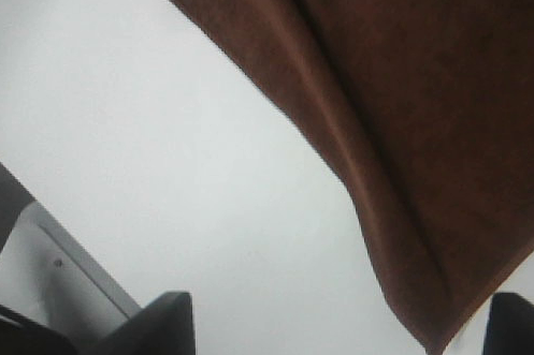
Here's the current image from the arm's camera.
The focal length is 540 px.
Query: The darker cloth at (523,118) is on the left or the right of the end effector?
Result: right
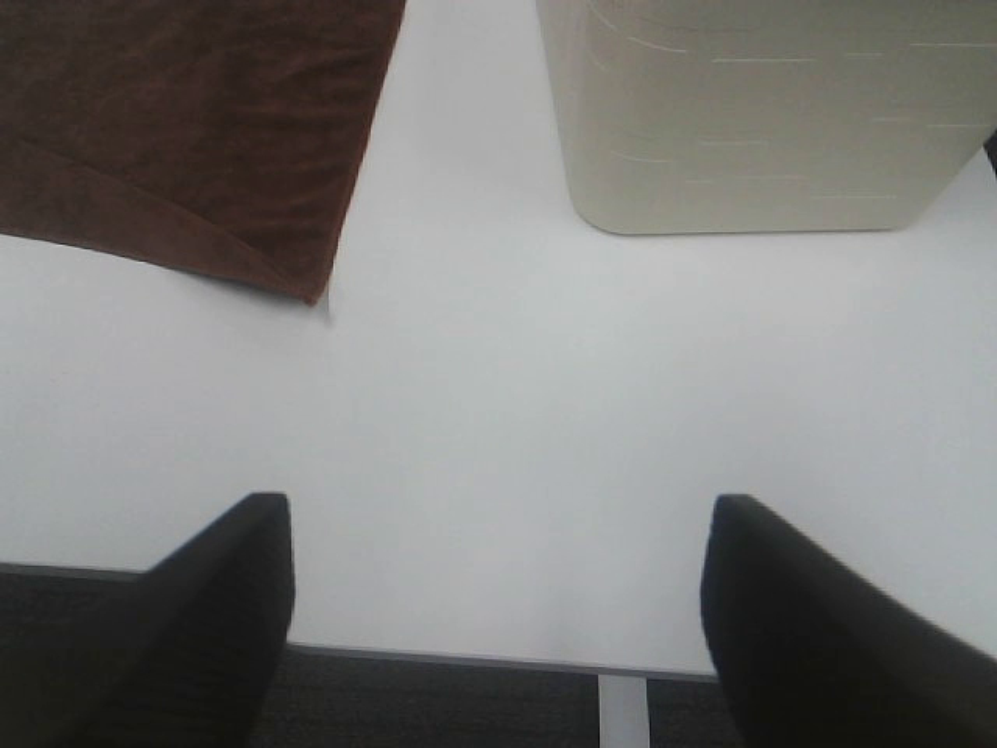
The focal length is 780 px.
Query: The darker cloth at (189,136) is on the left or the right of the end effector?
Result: left
